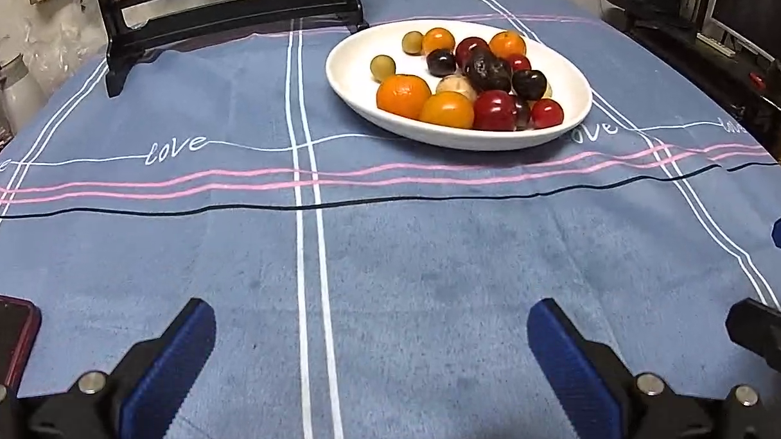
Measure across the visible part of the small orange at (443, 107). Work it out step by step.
Real span ~ 3.7 cm
Edge pixels: (424, 104), (474, 113)
Span in the image = sqrt((474 - 424)**2 + (113 - 104)**2) = 51 px
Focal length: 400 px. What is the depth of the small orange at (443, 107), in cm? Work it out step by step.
Depth = focal length * real span / span in the image = 400 * 3.7 / 51 = 29.0 cm
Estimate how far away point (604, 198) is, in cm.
25.5
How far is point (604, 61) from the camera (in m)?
0.423
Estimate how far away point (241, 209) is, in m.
0.260
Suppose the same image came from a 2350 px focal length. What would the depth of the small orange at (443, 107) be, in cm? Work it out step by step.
Depth = focal length * real span / span in the image = 2350 * 3.7 / 51 = 170.5 cm
